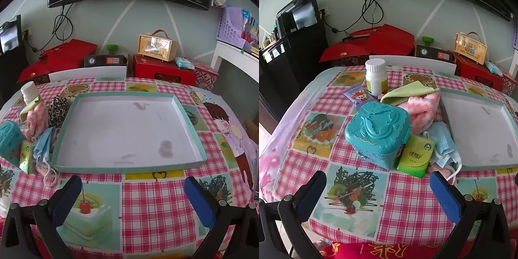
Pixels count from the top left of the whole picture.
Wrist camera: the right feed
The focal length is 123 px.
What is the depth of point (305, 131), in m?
0.27
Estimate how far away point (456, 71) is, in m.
0.47
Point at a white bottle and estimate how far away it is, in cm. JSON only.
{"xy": [375, 78], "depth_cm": 27.3}
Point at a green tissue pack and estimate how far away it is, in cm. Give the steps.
Position in the image: (415, 157)
Edge pixels: (408, 174), (423, 137)
Apparent span = sqrt((423 - 408)**2 + (174 - 137)**2) = 40 px
Physical span ~ 6.3 cm
Depth = focal length * physical span / apparent span = 123 * 6.3 / 40 = 19.4 cm
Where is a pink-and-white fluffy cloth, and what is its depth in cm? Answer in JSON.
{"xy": [421, 107], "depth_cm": 18.5}
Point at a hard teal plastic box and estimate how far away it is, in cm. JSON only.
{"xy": [377, 130], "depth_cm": 15.4}
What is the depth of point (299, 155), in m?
0.24
